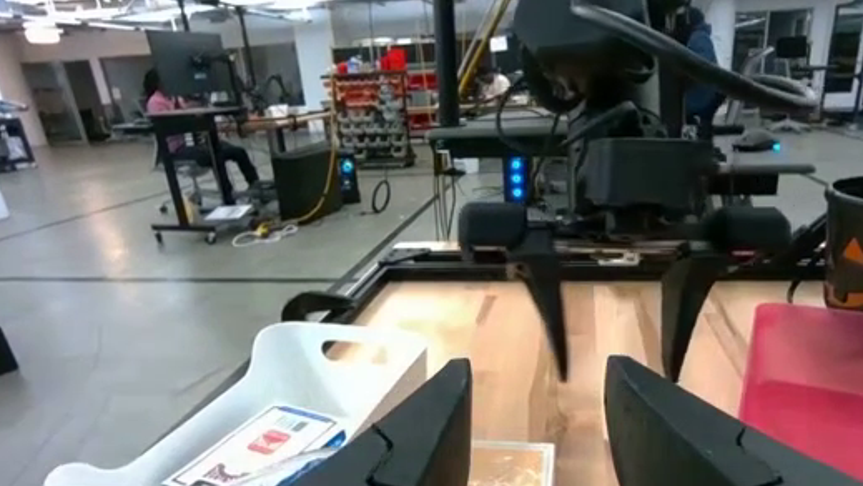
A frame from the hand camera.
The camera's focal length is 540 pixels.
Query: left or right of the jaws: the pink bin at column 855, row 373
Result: I'd say right.
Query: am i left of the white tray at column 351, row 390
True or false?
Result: false
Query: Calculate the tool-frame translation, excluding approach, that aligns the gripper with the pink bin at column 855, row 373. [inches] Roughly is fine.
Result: It's 11 inches right and 6 inches down.
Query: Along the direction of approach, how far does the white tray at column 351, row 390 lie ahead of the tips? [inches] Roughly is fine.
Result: Roughly 11 inches.
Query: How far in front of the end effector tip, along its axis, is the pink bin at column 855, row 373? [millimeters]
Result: Approx. 280 millimeters.
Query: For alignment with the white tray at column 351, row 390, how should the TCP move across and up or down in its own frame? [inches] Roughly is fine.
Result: Move 5 inches left and 7 inches down.
